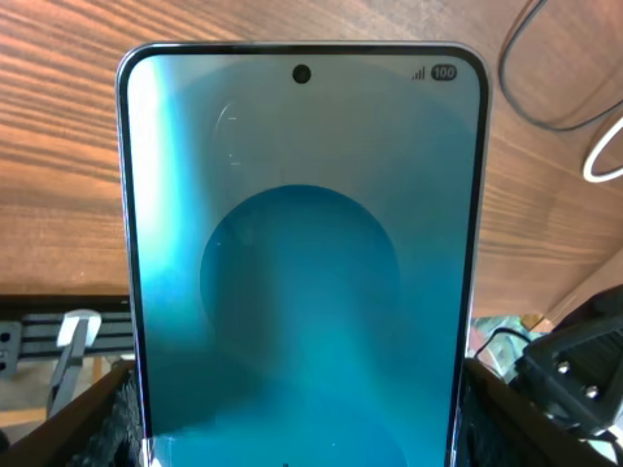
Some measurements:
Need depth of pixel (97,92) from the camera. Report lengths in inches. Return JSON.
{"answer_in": 9.1}
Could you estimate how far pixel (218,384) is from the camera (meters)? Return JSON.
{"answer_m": 0.092}
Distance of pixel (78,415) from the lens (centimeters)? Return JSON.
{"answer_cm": 6.8}
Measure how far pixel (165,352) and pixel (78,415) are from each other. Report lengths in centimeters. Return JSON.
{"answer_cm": 2.4}
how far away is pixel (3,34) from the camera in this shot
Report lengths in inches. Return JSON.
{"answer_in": 7.7}
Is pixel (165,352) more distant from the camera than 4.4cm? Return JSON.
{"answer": true}
